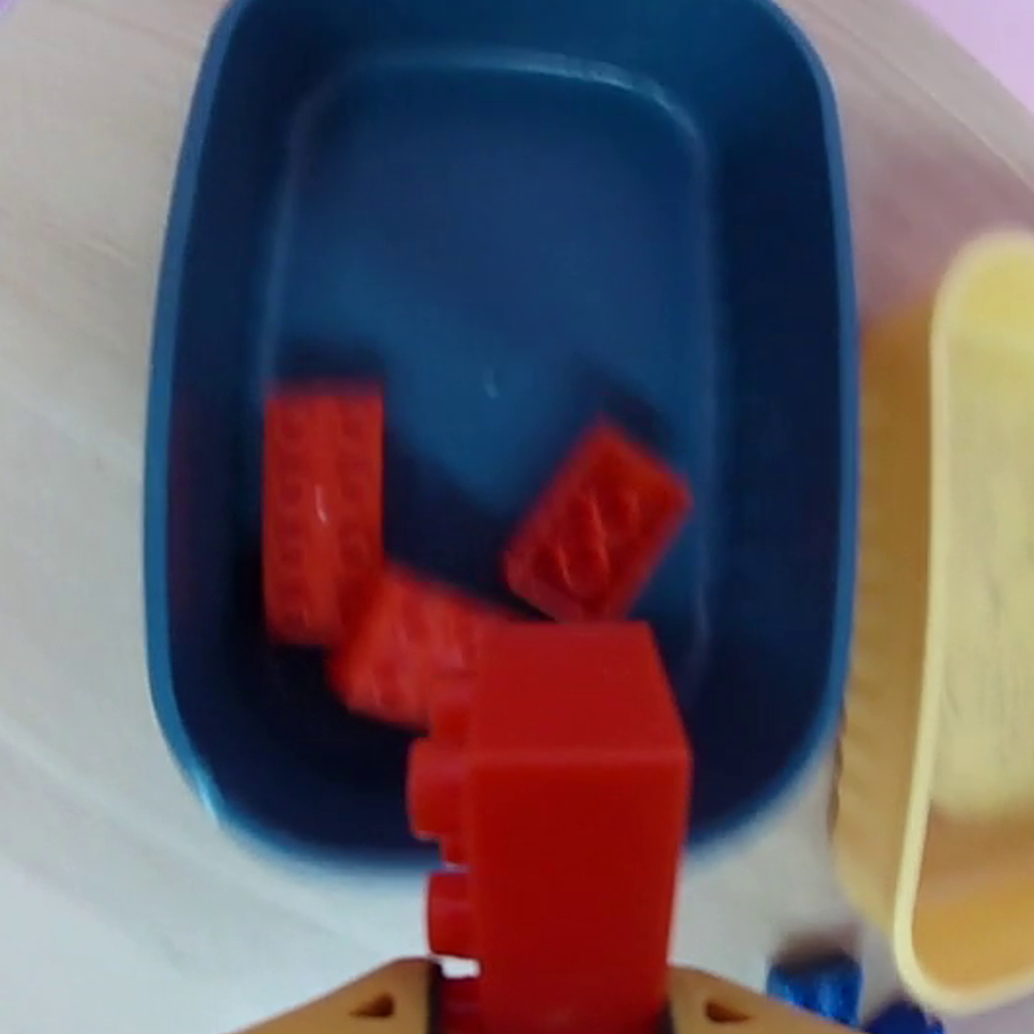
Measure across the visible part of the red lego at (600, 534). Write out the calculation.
True size ≈ 3.5 cm
Endpoints: (544, 497), (652, 569)
Size in pixels = sqrt((652 - 544)^2 + (569 - 497)^2) = 130 px
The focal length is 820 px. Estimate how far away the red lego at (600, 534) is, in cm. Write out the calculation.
Depth = focal length * true size / size in pixels = 820 * 3.5 / 130 = 22.1 cm
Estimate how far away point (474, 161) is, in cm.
22.3
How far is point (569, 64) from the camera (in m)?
0.220
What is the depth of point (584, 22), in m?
0.199
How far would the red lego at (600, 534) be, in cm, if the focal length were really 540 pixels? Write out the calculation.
Depth = focal length * true size / size in pixels = 540 * 3.5 / 130 = 14.5 cm
